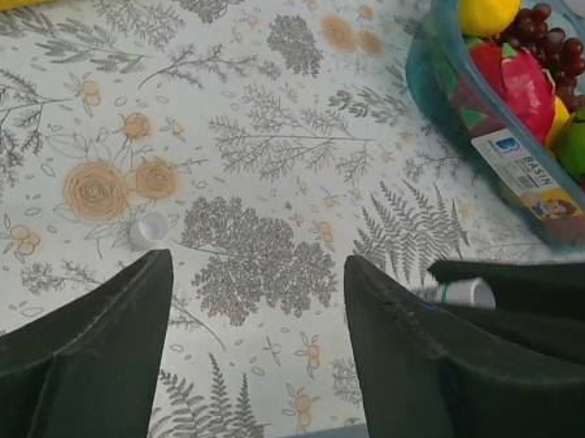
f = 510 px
> The point at [65, 395] is how far from the camera?
In camera coordinates, the point at [65, 395] has a depth of 7.0 cm.
> More than 7 cm between the camera and the point at [149, 350]?
yes
> The point at [13, 56] or the point at [332, 231]: which one is nearer the camera?
Of the point at [13, 56] and the point at [332, 231], the lower depth value goes to the point at [13, 56].
> Distance from the point at [332, 231] to the point at [313, 417]?
Measured in 3D, the distance from the point at [313, 417] to the point at [332, 231] is 14.1 cm.
> How far off is the point at [309, 329] from whoever took this picture?
The point at [309, 329] is at a depth of 37.4 cm.
> How far is the point at [99, 43] from where the picture was taken?
The point at [99, 43] is at a depth of 33.9 cm.
> How much distance separates the camera from the point at [313, 417]?
The point at [313, 417] lies at roughly 35.6 cm from the camera.
